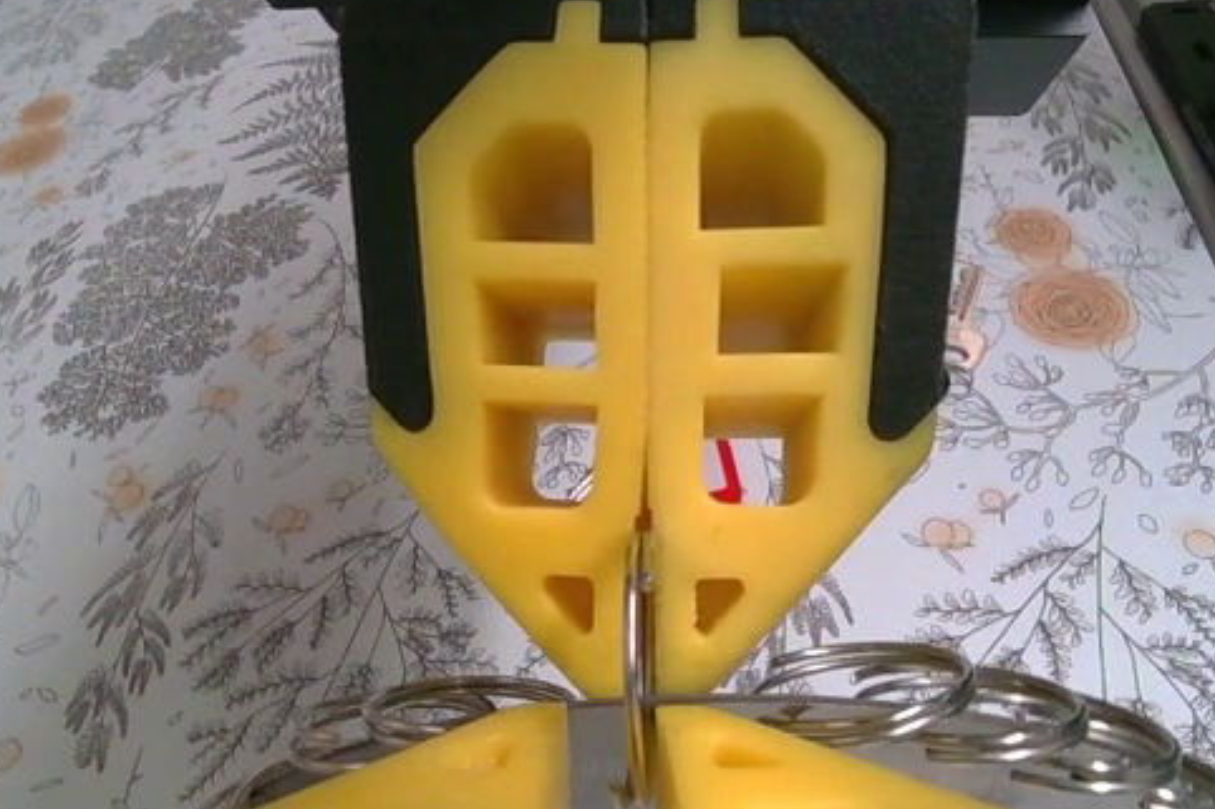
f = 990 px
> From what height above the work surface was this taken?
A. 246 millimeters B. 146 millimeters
A
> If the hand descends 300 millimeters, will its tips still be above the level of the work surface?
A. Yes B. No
B
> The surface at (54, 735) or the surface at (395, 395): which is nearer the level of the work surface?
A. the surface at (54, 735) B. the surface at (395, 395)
A
